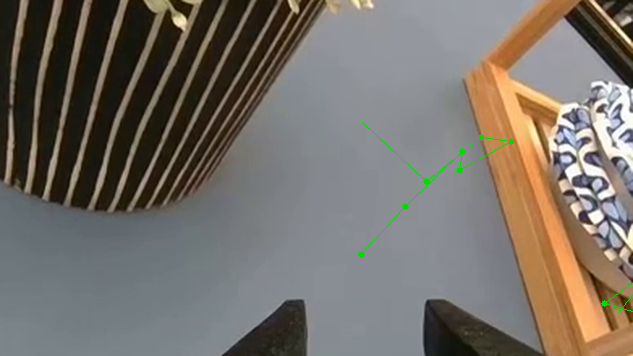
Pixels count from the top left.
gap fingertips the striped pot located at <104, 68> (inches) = 4
